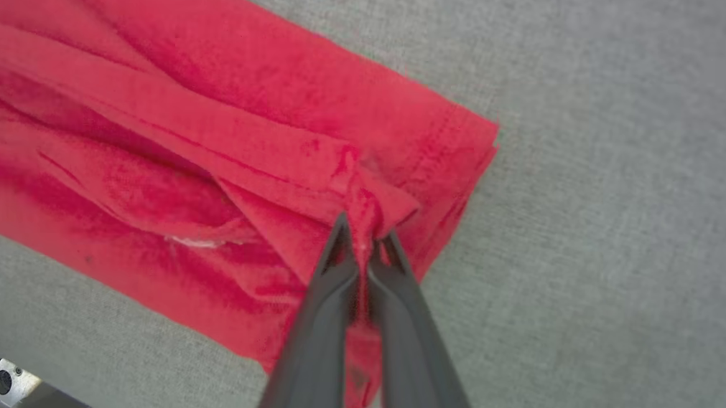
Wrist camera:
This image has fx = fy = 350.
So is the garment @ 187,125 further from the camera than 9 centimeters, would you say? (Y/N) Y
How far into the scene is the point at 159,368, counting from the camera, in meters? Depth: 0.144 meters.
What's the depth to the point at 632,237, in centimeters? It's about 12.9 centimeters away.
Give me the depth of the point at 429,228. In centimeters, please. I'd estimate 12.7 centimeters.
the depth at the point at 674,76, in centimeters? About 12.8 centimeters from the camera.
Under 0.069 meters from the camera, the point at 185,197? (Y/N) N
